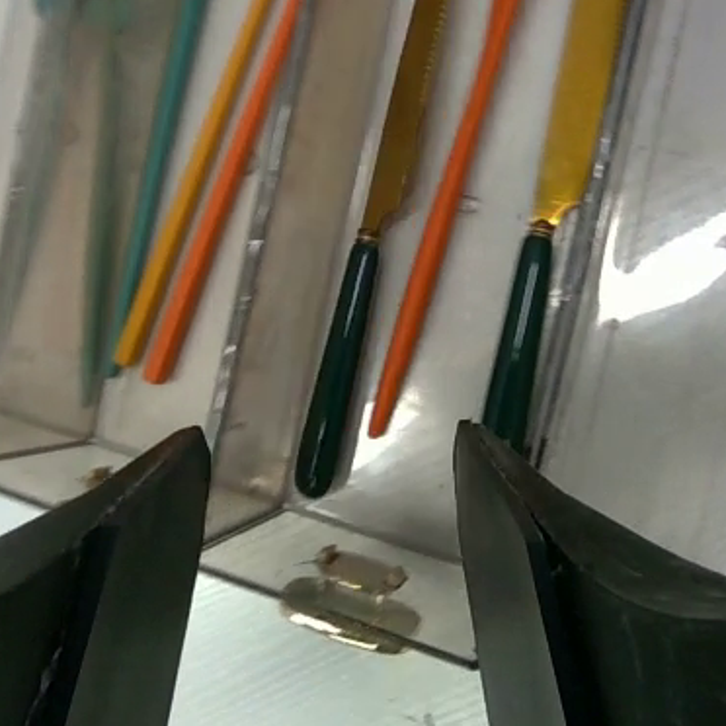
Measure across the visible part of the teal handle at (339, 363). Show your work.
Real span ≈ 8.3 cm
Edges: (309, 496), (367, 241)
Span in pixels = √((367 − 309)² + (496 − 241)²) = 262 px
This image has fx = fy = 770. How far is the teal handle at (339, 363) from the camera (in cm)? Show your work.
Depth = focal length × real span ÷ span in pixels = 770 × 8.3 ÷ 262 = 24.4 cm
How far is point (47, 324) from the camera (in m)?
0.252
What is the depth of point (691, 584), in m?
0.073
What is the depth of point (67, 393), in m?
0.266
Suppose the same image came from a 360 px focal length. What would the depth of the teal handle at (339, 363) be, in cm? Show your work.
Depth = focal length × real span ÷ span in pixels = 360 × 8.3 ÷ 262 = 11.4 cm
